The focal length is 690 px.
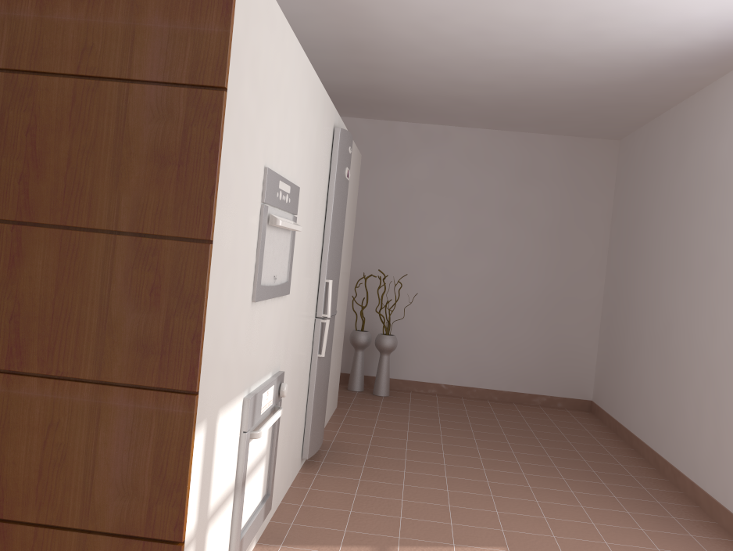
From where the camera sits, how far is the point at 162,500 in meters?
1.84

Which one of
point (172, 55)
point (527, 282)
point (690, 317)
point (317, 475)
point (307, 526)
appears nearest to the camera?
point (172, 55)

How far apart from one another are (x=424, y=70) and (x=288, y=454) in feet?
8.89

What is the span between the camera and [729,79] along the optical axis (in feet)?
13.3

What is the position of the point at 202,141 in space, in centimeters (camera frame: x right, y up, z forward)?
(-43, 35, 181)

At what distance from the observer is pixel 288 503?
10.9 ft

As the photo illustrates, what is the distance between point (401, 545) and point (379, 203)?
3989mm

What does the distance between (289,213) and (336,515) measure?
1.43 m

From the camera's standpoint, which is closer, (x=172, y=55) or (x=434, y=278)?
(x=172, y=55)

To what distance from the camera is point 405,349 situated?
21.3 ft

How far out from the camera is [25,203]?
1.85 metres

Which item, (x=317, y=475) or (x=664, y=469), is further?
(x=664, y=469)

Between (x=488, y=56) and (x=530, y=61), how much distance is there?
26 cm

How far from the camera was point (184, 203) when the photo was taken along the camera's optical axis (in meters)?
1.82

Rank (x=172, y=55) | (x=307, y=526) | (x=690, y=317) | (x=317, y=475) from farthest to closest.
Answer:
(x=690, y=317) > (x=317, y=475) > (x=307, y=526) > (x=172, y=55)

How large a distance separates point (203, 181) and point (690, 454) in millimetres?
3503

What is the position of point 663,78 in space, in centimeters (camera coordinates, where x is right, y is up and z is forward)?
(186, 123, 431)

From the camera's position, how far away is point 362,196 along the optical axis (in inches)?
256

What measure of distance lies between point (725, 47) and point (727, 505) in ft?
7.86

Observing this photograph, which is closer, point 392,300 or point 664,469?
point 664,469

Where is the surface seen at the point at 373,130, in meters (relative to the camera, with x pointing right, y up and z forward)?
(0.06, 1.36, 6.49)

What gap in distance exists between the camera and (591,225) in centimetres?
635

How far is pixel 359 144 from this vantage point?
6.51 meters
